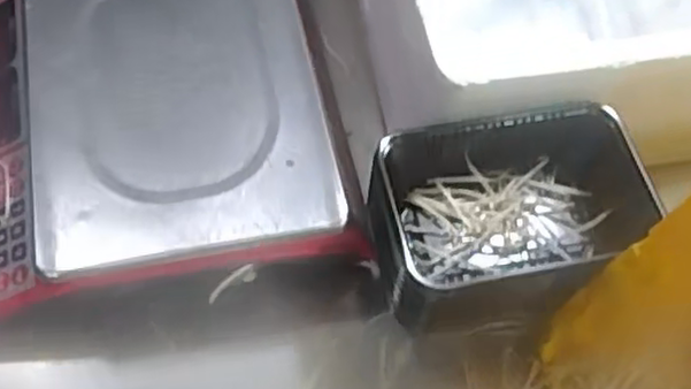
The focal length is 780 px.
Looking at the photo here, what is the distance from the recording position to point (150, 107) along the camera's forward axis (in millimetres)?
588

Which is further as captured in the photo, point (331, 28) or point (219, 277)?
point (331, 28)

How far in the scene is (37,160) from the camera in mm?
570

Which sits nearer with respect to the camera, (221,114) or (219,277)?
(221,114)

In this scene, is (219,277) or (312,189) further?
(219,277)

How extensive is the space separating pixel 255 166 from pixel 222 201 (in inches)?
1.43

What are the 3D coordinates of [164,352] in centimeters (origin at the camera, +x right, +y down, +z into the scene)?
(-14.4, 12.6, 62.4)

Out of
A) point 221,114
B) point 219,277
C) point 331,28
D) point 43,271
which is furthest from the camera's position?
point 331,28

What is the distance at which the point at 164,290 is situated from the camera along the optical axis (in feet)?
2.119

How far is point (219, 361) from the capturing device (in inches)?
24.72

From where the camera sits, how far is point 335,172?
0.576 m

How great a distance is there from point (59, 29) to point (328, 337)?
0.330 metres

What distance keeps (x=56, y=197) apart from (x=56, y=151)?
0.042m

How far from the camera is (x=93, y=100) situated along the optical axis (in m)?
0.591

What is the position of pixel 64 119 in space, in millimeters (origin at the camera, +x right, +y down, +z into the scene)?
(-213, -57, 584)

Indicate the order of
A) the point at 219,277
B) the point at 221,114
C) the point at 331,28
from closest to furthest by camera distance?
the point at 221,114
the point at 219,277
the point at 331,28

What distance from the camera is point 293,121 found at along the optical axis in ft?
1.912

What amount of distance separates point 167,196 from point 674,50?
14.83 inches

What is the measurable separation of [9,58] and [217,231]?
10.51 inches

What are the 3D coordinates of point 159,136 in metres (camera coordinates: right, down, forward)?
(-0.139, -0.043, 0.578)

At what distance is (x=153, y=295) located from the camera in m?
0.642

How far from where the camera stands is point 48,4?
0.620 m

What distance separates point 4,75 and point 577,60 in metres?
0.471
